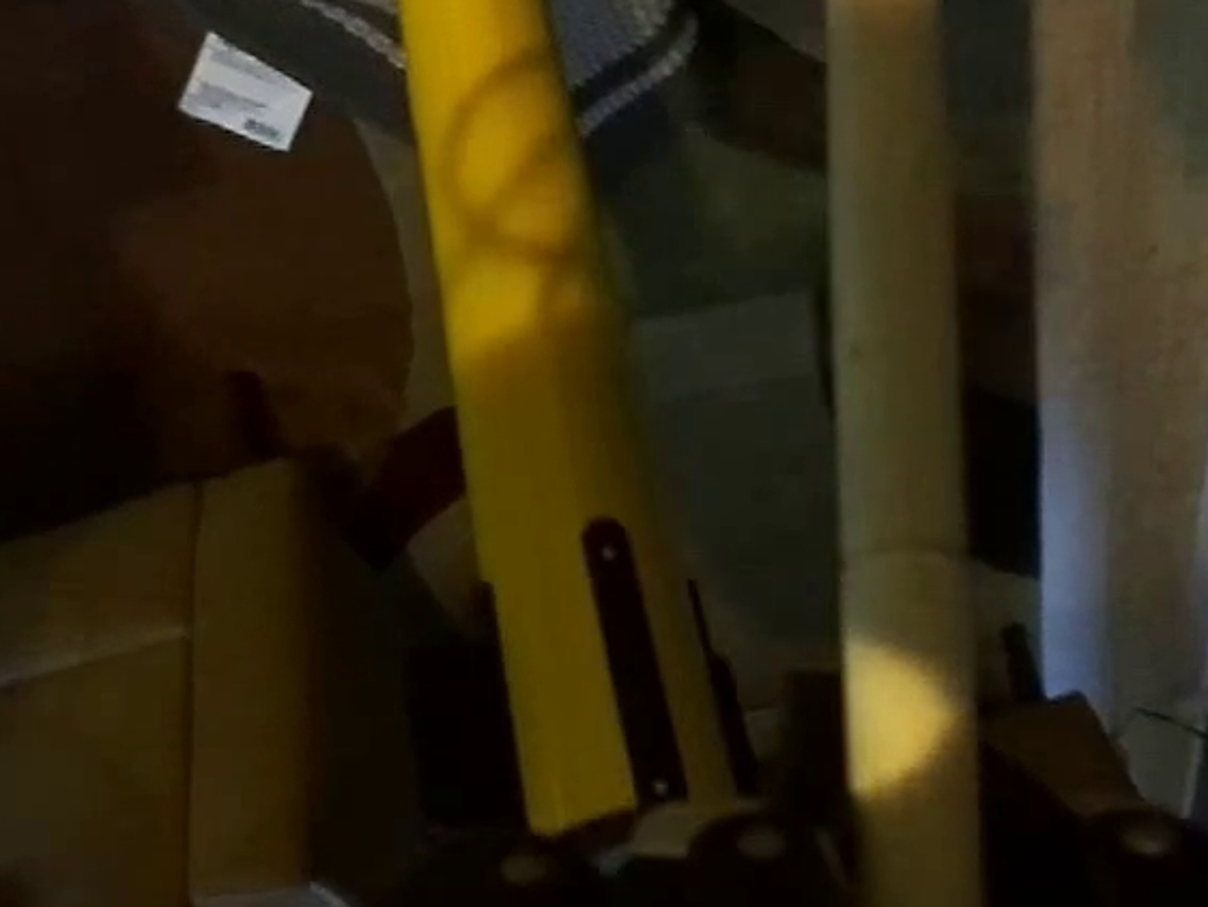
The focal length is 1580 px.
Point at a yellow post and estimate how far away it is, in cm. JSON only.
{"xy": [531, 312], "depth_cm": 52.3}
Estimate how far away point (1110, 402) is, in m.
1.956
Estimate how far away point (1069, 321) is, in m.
1.818
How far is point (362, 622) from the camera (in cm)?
169.5
